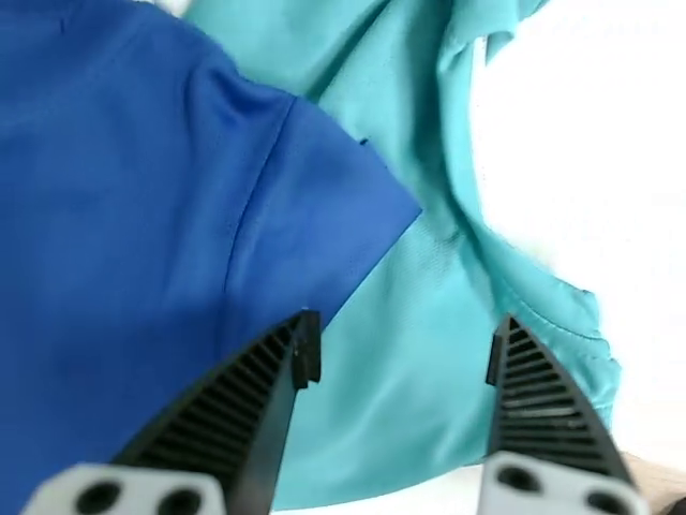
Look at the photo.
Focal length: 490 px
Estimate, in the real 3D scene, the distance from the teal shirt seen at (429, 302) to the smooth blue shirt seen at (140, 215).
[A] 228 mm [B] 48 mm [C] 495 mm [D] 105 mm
[D]

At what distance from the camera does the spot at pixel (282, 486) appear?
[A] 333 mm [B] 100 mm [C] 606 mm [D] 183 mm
[D]

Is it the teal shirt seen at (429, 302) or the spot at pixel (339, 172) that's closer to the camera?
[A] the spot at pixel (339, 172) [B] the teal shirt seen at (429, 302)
[A]

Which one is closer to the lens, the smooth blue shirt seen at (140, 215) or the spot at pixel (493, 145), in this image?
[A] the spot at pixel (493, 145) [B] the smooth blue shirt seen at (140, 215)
[B]

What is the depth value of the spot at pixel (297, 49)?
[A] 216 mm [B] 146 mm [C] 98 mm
[B]

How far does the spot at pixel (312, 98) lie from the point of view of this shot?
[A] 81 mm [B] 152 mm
[B]

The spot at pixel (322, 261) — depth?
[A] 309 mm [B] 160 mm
[B]

